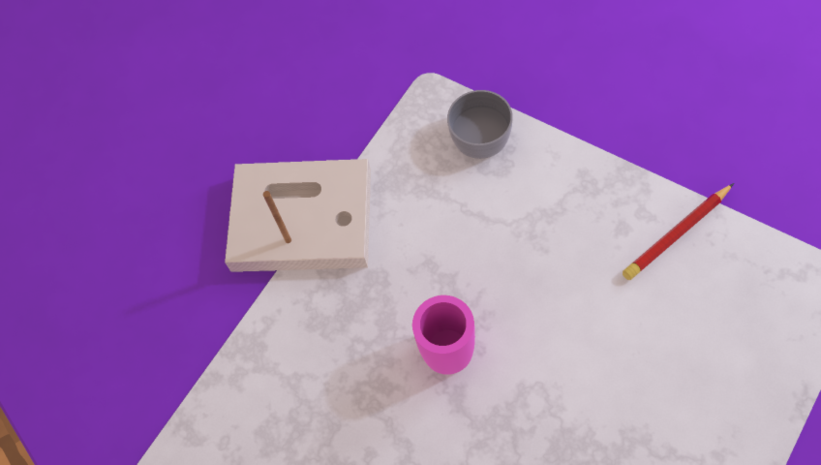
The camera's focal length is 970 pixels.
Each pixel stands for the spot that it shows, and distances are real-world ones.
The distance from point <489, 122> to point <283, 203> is 14.7 centimeters.
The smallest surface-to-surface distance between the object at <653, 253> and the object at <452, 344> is 10.0 centimeters.
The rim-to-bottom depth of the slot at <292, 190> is 1.0 centimeters.
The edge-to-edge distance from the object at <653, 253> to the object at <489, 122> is 11.3 centimeters.
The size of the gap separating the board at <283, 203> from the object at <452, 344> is 5.8 centimeters.
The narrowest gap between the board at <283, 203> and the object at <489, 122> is 5.6 centimeters.
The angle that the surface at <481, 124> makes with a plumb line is 90 degrees.
